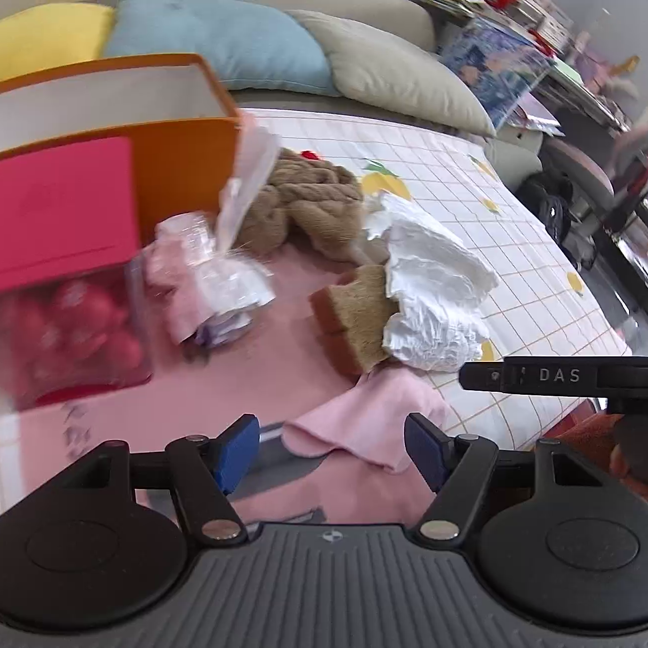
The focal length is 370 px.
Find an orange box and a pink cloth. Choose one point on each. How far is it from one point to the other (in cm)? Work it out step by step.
Orange box: pixel (165, 102), depth: about 34.8 cm
Pink cloth: pixel (361, 421), depth: about 24.2 cm
Offset in the image plane: about 39.8 cm
Depth offset = 34.8 - 24.2 = 10.6 cm
Distance = sqrt(offset in the image plane^2 + depth offset^2) = sqrt(39.8^2 + 10.6^2) = 41.2 cm
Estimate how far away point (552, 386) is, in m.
0.163
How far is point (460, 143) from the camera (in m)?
0.658
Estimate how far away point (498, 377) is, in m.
0.186
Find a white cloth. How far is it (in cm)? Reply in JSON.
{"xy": [439, 282], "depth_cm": 28.4}
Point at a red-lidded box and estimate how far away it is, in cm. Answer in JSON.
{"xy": [37, 273], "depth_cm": 11.9}
